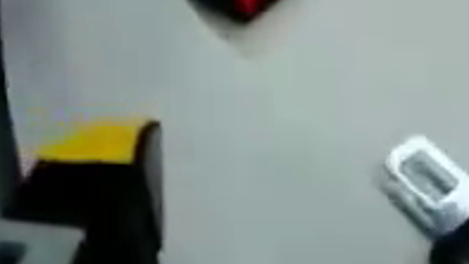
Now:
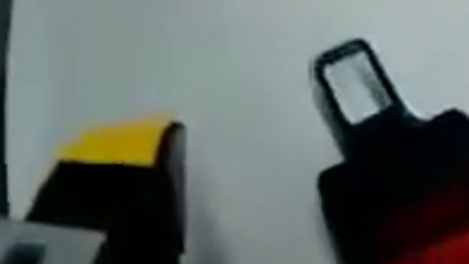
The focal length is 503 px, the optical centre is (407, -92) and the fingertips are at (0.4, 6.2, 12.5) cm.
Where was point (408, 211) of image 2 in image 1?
out of view
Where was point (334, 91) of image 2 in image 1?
[408, 182]
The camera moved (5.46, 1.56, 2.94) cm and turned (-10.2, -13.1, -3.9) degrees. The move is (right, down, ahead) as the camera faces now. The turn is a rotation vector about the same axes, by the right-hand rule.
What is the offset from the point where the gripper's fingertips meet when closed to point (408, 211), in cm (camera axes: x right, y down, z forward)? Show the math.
In image 1: out of view, so can't triangulate
Estimated depth ≈ 10.1 cm
Right of the camera ≈ 0.0 cm
Down from the camera ≈ 7.0 cm
From the fingertips = (right, down, depth) - fingertips = (0.0, 7.0, 10.1) - (0.4, 6.2, 12.5) = (-0.4, 0.8, -2.4) cm
Between the fingers? yes
